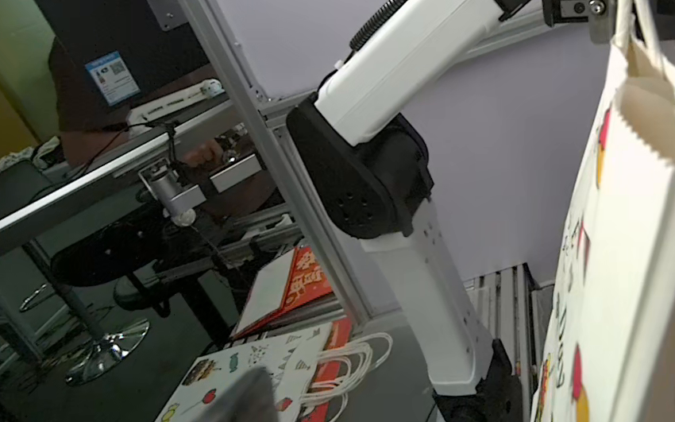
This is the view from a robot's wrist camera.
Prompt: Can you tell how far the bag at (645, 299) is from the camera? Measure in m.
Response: Around 0.070 m.

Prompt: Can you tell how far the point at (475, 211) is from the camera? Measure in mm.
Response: Around 863 mm.

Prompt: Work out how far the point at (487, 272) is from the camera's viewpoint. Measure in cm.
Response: Around 91.9 cm.

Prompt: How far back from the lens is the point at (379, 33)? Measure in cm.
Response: Around 36.0 cm.

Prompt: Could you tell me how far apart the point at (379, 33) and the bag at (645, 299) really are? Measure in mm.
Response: Around 316 mm.

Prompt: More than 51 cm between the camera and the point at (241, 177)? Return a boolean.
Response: True

